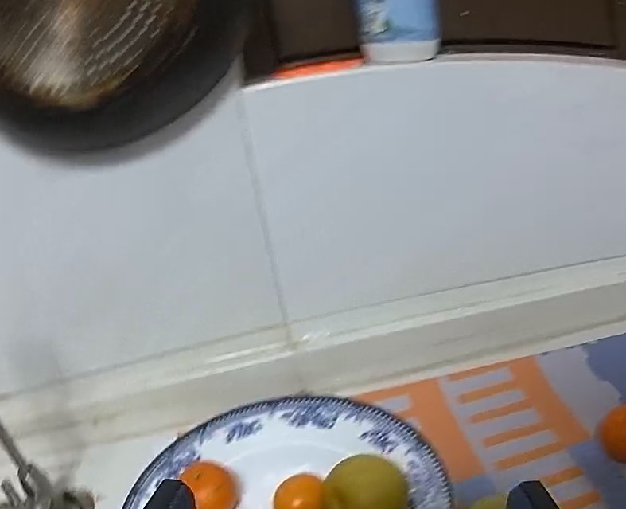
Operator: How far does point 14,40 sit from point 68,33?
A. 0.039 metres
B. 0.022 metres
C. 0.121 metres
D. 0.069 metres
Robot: A.
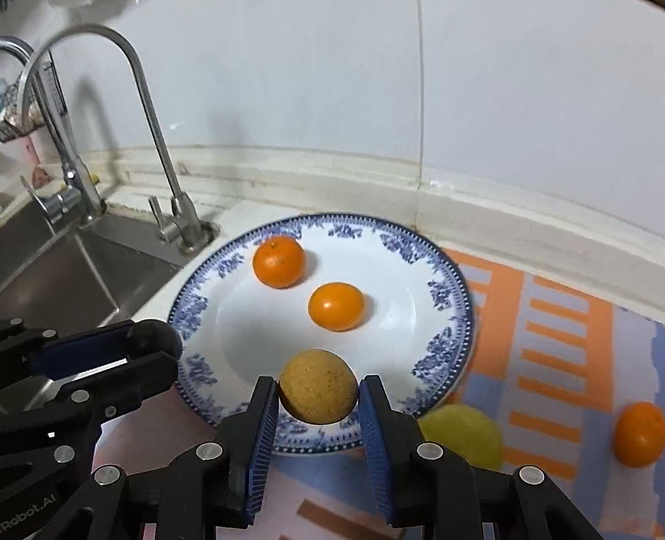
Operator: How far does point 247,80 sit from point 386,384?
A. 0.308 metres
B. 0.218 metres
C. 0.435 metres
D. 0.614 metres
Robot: A.
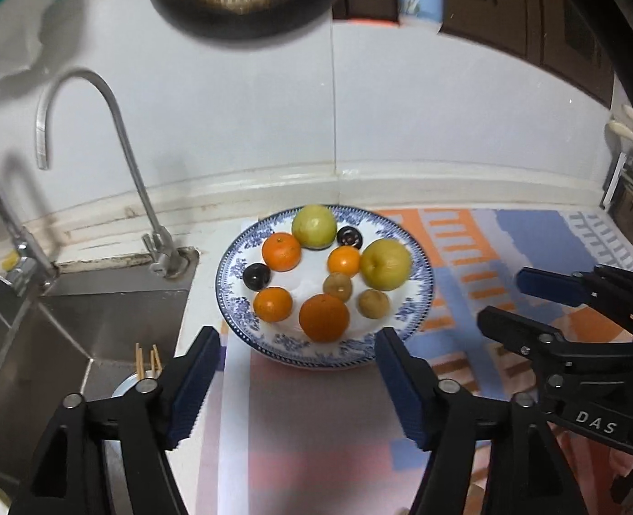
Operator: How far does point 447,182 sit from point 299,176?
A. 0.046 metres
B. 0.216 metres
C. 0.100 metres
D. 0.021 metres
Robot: B.
